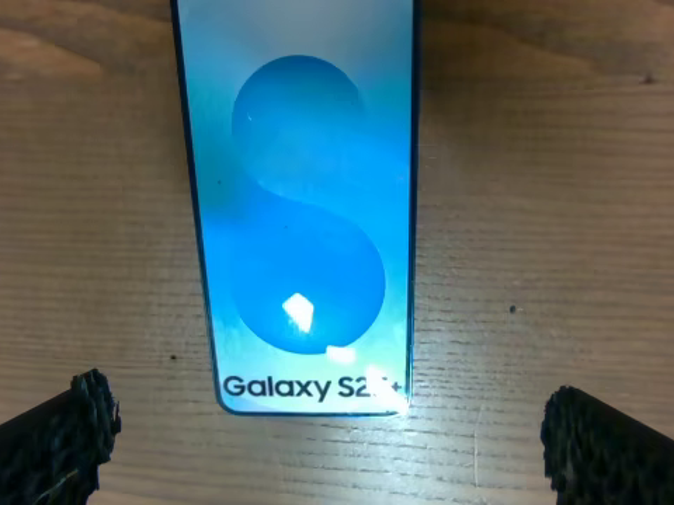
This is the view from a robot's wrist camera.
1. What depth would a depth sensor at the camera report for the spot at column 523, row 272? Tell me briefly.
Approximately 16.7cm.
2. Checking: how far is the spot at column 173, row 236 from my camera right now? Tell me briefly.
Around 16.5cm.
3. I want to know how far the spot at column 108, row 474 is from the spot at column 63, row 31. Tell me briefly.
About 17.8cm apart.
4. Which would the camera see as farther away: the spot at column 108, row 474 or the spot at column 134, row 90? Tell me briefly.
Looks like the spot at column 108, row 474.
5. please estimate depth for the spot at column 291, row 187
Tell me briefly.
Roughly 15.0cm.
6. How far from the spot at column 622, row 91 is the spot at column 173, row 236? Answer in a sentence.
That's roughly 16.0cm.
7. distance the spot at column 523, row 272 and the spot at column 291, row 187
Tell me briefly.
Looks like 8.9cm.
